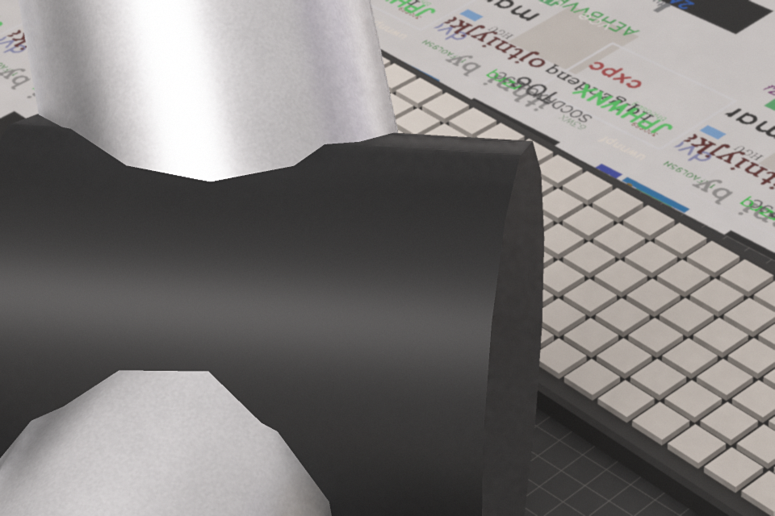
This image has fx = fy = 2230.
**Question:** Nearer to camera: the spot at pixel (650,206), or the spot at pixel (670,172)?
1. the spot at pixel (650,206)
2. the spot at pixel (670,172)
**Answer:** 1.

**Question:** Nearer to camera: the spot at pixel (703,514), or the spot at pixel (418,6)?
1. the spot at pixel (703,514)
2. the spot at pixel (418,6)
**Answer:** 1.

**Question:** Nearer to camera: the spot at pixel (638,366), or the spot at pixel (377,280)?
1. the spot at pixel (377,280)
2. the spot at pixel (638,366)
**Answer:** 1.

